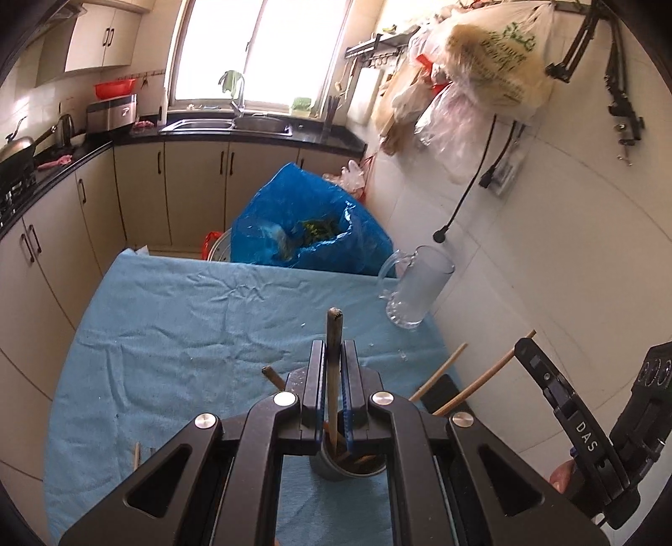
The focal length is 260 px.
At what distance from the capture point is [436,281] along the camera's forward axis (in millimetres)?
423

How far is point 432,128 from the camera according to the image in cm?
50.2

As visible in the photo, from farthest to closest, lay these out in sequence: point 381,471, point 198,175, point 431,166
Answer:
point 198,175 > point 431,166 > point 381,471

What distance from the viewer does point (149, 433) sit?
227mm

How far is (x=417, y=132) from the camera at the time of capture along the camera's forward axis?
0.552 metres

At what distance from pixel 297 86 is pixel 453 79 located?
4.921 ft

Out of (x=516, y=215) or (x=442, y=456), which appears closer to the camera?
(x=442, y=456)

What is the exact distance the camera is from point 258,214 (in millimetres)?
665

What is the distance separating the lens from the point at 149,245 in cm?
137.6

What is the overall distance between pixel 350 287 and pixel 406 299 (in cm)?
12.7

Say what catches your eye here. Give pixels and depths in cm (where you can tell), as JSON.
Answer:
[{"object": "dark-tipped wooden chopstick", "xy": [333, 378]}, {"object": "dark cylindrical holder", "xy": [336, 468], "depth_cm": 20.0}, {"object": "blue cloth", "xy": [177, 319], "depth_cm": 37.0}, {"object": "glass mug", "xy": [416, 290]}, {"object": "blue plastic bag", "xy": [303, 227], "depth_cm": 78.9}]

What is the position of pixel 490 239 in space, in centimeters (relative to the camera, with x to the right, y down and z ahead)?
(36.0, -9.5, 51.0)

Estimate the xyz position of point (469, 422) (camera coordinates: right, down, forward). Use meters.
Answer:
(0.042, 0.044, 0.063)

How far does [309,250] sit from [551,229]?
0.520 meters

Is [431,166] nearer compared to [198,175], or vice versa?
[431,166]

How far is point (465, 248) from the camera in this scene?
1.927 ft

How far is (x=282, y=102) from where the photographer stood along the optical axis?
1.492 meters

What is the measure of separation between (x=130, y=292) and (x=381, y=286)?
1.724 feet
